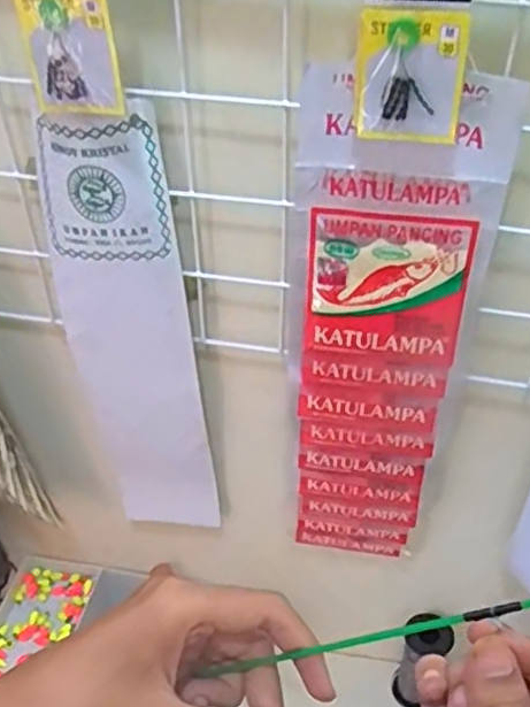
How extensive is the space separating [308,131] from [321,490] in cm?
29.5

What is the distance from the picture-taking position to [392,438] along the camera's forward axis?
0.546 m

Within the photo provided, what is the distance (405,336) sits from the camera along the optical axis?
48.3 centimetres

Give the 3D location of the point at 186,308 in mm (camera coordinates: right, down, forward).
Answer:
(-54, -30, 531)

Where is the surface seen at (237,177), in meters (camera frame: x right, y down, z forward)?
(-0.017, -0.110, 0.492)

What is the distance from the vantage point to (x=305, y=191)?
0.455 meters

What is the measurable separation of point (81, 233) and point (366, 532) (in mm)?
346

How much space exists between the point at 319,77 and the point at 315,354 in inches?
6.88

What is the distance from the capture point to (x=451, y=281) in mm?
462

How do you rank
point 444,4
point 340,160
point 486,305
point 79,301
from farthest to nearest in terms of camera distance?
point 79,301 → point 486,305 → point 340,160 → point 444,4

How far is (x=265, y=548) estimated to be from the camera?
27.88 inches

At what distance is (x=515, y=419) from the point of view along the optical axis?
566mm

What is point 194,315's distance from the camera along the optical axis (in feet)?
1.809

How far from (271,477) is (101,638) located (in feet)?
1.238

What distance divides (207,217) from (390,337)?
0.144m

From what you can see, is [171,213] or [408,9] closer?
[408,9]

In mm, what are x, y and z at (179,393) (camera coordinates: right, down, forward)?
(-65, 32, 575)

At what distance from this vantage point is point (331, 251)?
0.469 meters

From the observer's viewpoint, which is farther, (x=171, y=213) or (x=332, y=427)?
(x=332, y=427)

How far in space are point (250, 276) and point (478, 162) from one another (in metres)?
0.172

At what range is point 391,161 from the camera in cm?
43.7

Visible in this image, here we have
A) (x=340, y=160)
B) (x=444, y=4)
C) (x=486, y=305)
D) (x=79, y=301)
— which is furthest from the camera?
(x=79, y=301)

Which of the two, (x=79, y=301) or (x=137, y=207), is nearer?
(x=137, y=207)
